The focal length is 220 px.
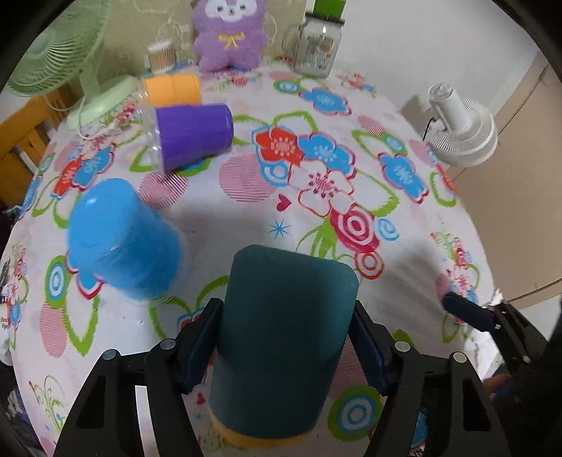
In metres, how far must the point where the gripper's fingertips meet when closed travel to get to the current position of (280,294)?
0.042

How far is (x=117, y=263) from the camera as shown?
89mm

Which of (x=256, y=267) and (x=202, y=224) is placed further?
(x=202, y=224)

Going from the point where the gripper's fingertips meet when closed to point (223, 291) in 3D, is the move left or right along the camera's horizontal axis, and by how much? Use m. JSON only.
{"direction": "left", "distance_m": 0.045}

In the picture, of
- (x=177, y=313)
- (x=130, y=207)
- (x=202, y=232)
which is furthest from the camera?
(x=202, y=232)

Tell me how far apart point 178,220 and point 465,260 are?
1.106 ft

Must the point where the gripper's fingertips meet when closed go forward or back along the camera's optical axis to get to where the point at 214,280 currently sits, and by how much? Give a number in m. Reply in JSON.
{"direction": "forward", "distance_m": 0.029}

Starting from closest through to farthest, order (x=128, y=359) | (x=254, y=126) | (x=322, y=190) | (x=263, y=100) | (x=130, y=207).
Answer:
1. (x=128, y=359)
2. (x=130, y=207)
3. (x=322, y=190)
4. (x=254, y=126)
5. (x=263, y=100)

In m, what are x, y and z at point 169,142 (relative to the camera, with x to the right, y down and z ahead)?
(-0.091, -0.083, 0.142)

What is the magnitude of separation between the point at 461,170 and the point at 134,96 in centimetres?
139.8

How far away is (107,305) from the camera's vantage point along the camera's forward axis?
0.134 m

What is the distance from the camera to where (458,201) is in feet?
0.826

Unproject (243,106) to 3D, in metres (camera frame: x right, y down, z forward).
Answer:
(-0.054, -0.189, 0.248)

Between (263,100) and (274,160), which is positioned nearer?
(274,160)

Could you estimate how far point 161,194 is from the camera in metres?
0.180

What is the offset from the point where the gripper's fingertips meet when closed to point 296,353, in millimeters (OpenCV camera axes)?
(6, 13, -44)

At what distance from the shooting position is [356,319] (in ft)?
0.314

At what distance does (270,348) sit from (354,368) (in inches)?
4.02

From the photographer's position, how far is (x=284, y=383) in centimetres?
8.4

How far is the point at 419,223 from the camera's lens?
0.703 ft

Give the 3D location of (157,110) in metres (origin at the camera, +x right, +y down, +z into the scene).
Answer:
(-0.104, -0.112, 0.130)

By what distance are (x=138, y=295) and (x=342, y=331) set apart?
13.6 centimetres

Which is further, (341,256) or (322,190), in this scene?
(322,190)

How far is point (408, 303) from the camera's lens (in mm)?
175

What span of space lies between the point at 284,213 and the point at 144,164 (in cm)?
16.6

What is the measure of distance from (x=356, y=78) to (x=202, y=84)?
1.096ft

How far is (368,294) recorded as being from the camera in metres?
0.173
